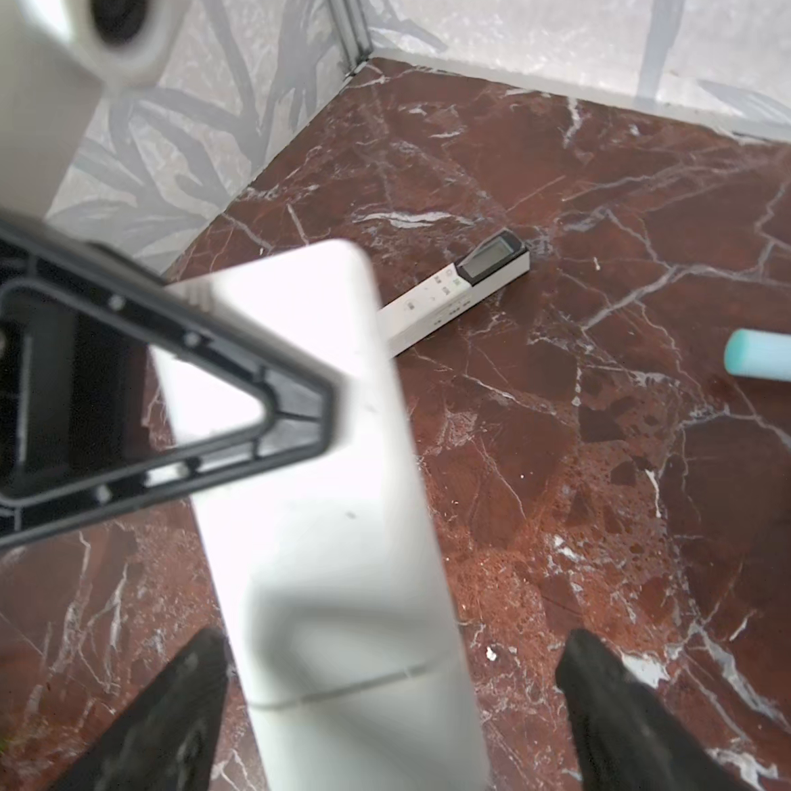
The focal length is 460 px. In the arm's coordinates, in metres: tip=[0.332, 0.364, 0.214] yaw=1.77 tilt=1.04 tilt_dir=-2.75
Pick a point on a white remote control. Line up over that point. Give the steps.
White remote control: pixel (442, 299)
Going straight down, the gripper lands at: (397, 652)
Offset right in the picture ~ -0.007 m (measured in the arm's xy plane; from this camera angle, the point appears right of the landing spot)
Offset up in the picture ~ 0.231 m
Picture right, in the arm's axes = (cos(yaw), sin(yaw)) = (cos(1.77), sin(1.77)) = (-0.198, 0.980)
Picture up, in the arm's axes = (-sin(yaw), cos(yaw)) = (-0.980, -0.198)
Move = offset right * picture right + offset up * picture up = -0.007 * (-0.198, 0.980) + 0.231 * (-0.980, -0.198) = (-0.225, -0.053) m
Target = tip + move = (0.332, 0.364) + (-0.225, -0.053) = (0.107, 0.311) m
Length of the move = sqrt((-0.225)**2 + (-0.053)**2) = 0.231 m
Lined up before the move (within 0.02 m)? 0.231 >= 0.02, so no
